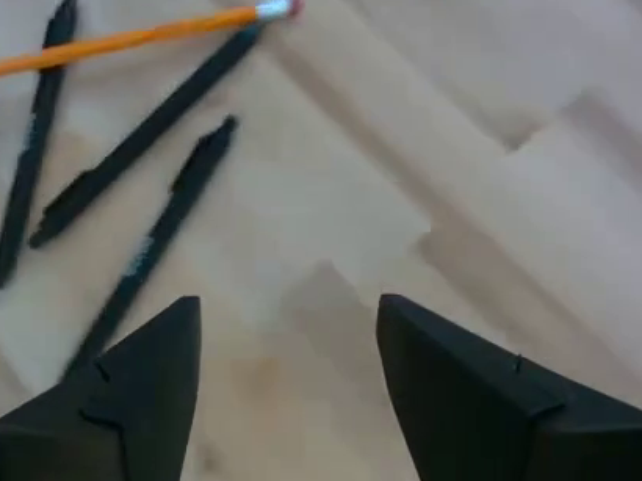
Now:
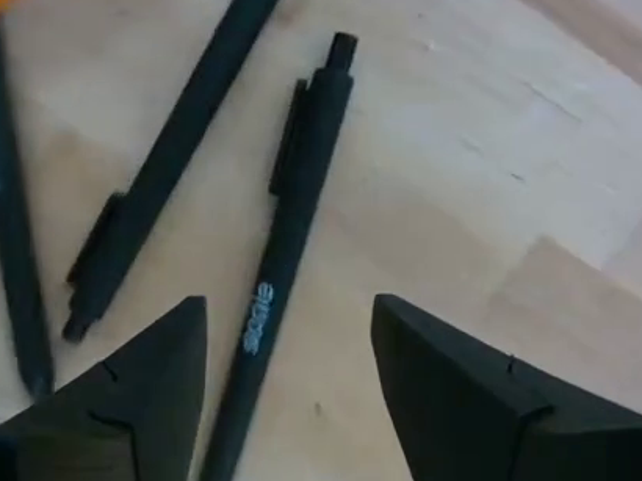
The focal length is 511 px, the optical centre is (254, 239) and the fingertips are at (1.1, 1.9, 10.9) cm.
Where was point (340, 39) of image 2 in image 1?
[231, 118]
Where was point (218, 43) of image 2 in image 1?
[165, 105]
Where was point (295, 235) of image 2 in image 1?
[176, 214]
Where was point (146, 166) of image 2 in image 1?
[107, 159]
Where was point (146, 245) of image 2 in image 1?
[93, 202]
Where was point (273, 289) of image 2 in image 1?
[154, 240]
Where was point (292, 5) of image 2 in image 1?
[215, 97]
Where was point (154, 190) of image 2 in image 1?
[107, 172]
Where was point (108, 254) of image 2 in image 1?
[71, 198]
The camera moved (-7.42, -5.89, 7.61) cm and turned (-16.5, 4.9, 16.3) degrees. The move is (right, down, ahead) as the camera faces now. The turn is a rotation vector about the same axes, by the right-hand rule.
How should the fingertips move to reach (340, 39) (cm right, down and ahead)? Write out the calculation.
Same point in image 1: (231, 118)
Lens distortion: small
With the camera's turn undone = (231, 118) rotated by (16.5, -4.9, -16.3) degrees = (122, -34)
Disparity in x = 122 - 340 = -218 px
Pixels from centre = 122 - 254 = -132 px
Depth = (focal length · move right - pixels from centre · move ahead) / disparity = (511 · (-7.42) - (-132) · 7.61) / (-218) = (-3791.62 - (-1004.52)) / (-218) = -2787.1 / (-218) = 12.8 cm
Right of the camera = (x - centre x) · depth / focal length = (340 - 254) · 12.8 / 511 = 2.2 cm
Down from the camera = (y - centre y) · depth / focal length = (39 - 239) · 12.8 / 511 = -5.0 cm
Offset = (right, down, depth) - fingertips = (2.2, -5.0, 12.8) - (1.1, 1.9, 10.9) = (1.1, -6.9, 1.9) cm
Is that point where the fingertips would close? no
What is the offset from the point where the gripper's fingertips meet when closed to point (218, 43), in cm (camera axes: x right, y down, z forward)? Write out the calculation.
Same point in image 1: (165, 105)
Lens distortion: small
With the camera's turn undone = (165, 105) rotated by (16.5, -4.9, -16.3) degrees = (43, -30)
Disparity in x = 43 - 218 = -175 px
Pixels from centre = 43 - 254 = -211 px
Depth = (focal length · move right - pixels from centre · move ahead) / disparity = (511 · (-7.42) - (-211) · 7.61) / (-175) = (-3791.62 - (-1605.71)) / (-175) = -2185.91 / (-175) = 12.5 cm
Right of the camera = (x - centre x) · depth / focal length = (218 - 254) · 12.5 / 511 = -0.9 cm
Down from the camera = (y - centre y) · depth / focal length = (43 - 239) · 12.5 / 511 = -4.8 cm
Offset = (right, down, depth) - fingertips = (-0.9, -4.8, 12.5) - (1.1, 1.9, 10.9) = (-2.0, -6.7, 1.6) cm
Is that point where the fingertips would close? no
